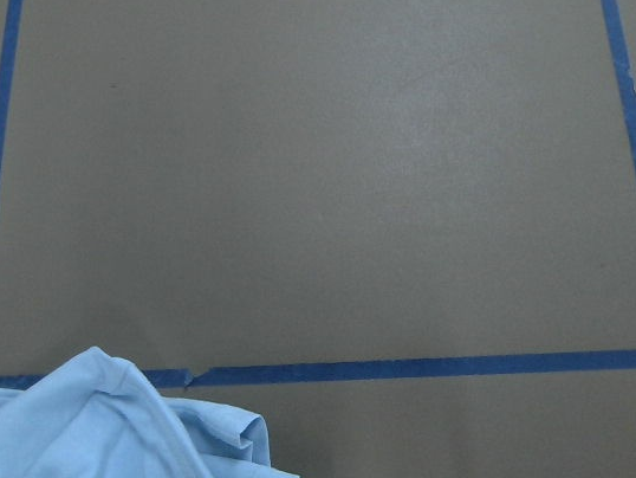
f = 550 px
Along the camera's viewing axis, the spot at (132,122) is 35 centimeters out.
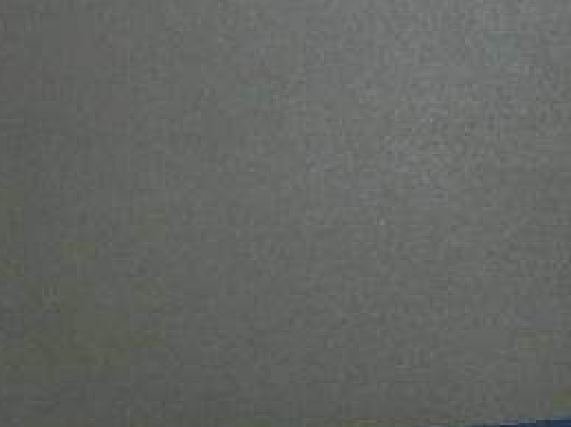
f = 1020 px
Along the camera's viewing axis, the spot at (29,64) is 33 centimeters out.
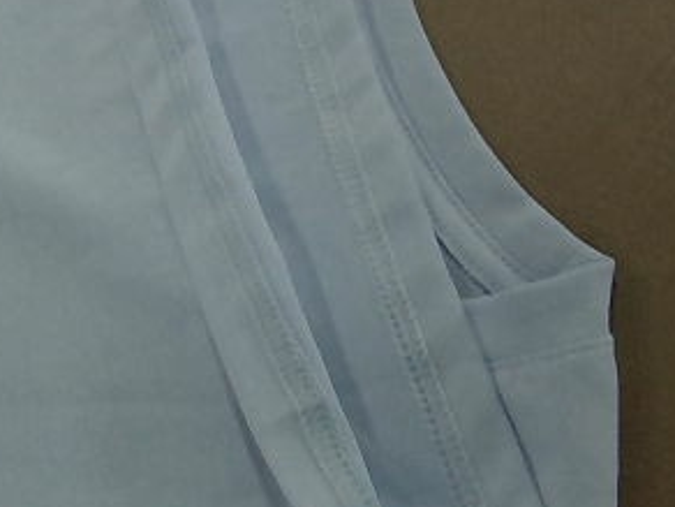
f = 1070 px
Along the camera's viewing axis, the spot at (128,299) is 32 centimeters out.
